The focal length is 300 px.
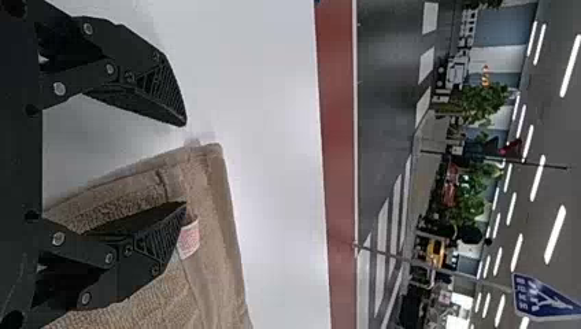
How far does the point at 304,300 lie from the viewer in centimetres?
44.0

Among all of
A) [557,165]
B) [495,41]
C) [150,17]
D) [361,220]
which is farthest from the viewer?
[495,41]

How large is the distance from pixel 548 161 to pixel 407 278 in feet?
14.306

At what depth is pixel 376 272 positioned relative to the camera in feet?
16.137

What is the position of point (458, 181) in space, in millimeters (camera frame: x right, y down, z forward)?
(6453, 707, 11350)

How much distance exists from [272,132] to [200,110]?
9.6 cm

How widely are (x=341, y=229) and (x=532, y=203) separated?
21.440 feet

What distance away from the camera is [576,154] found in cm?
519.6

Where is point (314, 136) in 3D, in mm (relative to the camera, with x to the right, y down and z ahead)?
(31, -35, 383)

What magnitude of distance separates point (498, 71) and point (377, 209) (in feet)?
37.022

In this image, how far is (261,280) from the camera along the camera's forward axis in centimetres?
32.8

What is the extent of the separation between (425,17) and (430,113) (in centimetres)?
273.0

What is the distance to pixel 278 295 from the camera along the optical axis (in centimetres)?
36.8

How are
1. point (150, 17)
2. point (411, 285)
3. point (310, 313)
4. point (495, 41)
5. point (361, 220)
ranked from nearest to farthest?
1. point (150, 17)
2. point (310, 313)
3. point (361, 220)
4. point (411, 285)
5. point (495, 41)

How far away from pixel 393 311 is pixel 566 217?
4187 millimetres

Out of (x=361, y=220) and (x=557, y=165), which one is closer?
(x=361, y=220)

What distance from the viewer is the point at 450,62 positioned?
8.629 m

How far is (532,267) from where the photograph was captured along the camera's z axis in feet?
20.767

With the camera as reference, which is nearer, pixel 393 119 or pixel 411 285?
pixel 393 119

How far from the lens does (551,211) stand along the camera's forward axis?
5.733 m

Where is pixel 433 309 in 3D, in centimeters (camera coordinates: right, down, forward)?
(423.6, 432.2, 871.0)

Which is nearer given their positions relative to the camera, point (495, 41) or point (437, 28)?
point (437, 28)

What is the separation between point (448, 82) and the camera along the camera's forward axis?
8.193 meters
